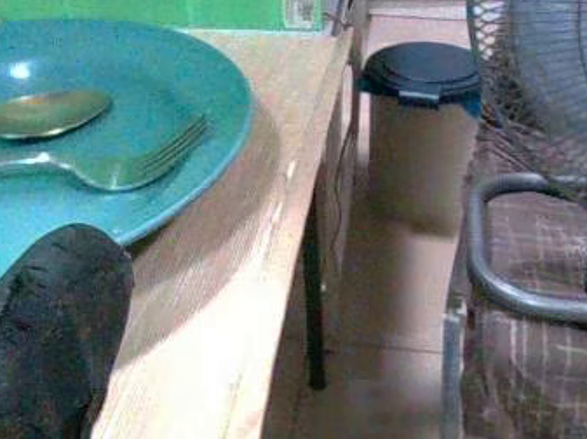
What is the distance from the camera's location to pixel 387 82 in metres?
1.119

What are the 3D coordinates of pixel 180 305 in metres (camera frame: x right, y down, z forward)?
(-0.039, 0.030, 0.243)

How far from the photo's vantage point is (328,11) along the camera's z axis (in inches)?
18.19

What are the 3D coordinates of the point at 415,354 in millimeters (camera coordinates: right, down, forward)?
(182, 204, 1060)

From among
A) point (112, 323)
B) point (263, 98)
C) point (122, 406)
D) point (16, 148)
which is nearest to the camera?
point (112, 323)

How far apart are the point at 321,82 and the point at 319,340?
62.4cm

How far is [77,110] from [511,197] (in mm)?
540

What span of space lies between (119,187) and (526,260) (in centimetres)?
48.7

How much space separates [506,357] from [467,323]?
0.075 metres

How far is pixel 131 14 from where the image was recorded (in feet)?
1.496

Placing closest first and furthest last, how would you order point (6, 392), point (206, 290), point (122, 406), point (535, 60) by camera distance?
1. point (6, 392)
2. point (122, 406)
3. point (206, 290)
4. point (535, 60)

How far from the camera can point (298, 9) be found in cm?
43.8

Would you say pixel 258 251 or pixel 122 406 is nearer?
pixel 122 406

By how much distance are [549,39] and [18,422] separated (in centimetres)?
54.3

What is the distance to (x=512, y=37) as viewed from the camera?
55.6 centimetres

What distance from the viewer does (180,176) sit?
27.1cm

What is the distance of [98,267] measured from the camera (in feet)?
0.301

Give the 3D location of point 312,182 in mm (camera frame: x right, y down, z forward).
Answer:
(8, -16, 305)

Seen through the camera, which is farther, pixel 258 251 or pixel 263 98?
pixel 263 98

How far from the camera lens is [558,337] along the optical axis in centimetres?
59.8

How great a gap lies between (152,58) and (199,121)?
7.1 centimetres

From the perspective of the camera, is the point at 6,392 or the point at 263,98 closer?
the point at 6,392

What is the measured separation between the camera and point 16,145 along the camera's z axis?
1.057ft
